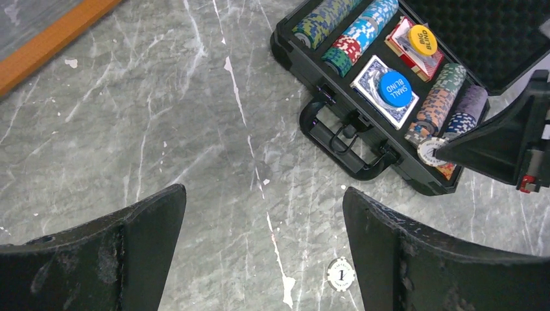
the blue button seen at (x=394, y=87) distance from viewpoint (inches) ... 14.3
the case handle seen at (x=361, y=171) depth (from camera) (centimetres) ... 38.4
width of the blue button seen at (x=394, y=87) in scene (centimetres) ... 5.0
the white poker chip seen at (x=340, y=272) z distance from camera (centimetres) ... 35.6
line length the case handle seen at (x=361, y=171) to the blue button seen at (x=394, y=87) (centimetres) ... 11.8
